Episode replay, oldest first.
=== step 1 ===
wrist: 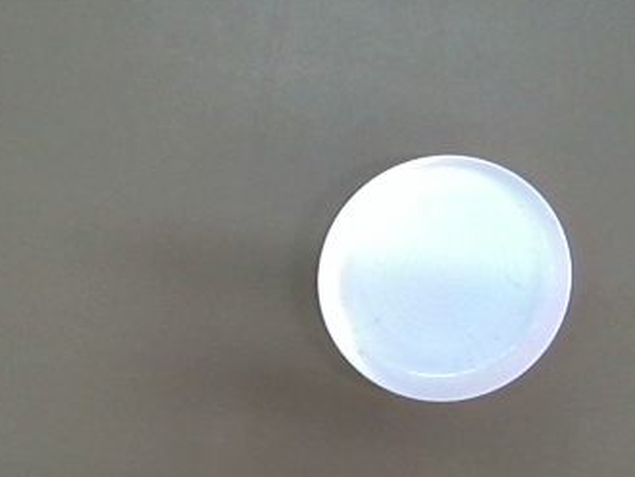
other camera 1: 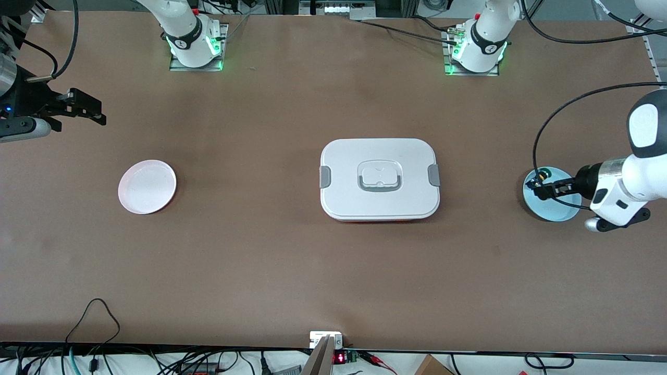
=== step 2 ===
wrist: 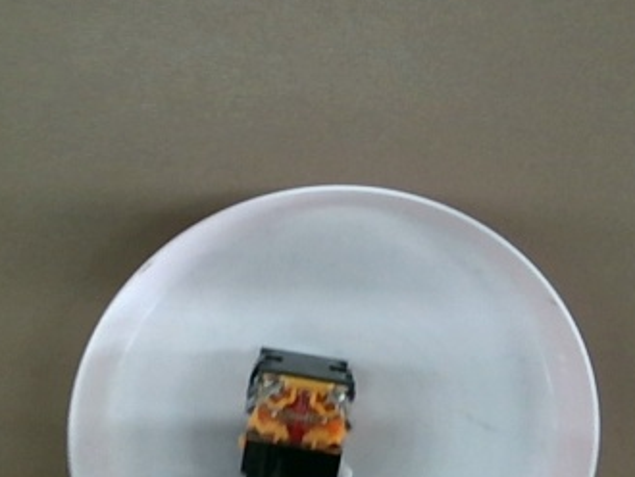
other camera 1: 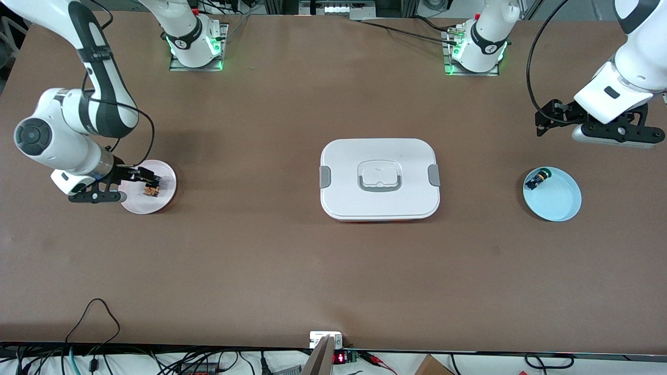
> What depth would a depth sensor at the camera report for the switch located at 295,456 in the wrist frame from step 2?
The camera sees the switch located at 295,456 in the wrist frame from step 2 at a depth of 24.1 centimeters.
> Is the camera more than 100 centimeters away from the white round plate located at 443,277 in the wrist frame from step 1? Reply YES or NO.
NO.
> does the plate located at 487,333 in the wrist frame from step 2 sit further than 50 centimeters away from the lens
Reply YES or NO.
NO.
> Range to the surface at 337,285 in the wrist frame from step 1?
The picture puts the surface at 337,285 in the wrist frame from step 1 at a depth of 56.4 centimeters.
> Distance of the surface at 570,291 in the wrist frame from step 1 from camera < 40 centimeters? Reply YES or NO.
NO.
